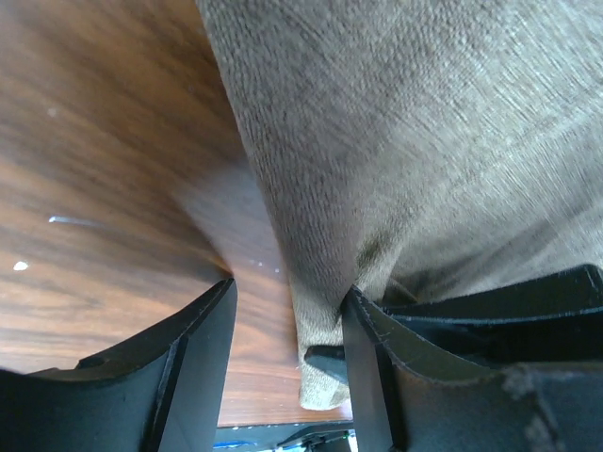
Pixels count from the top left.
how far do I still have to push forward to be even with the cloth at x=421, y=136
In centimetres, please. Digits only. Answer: 1.2
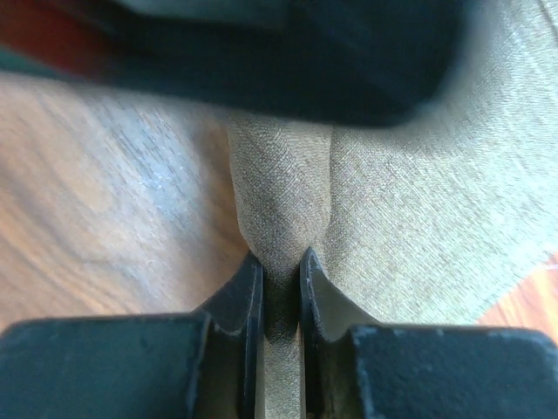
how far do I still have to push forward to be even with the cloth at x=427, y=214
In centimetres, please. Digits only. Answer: 2.1
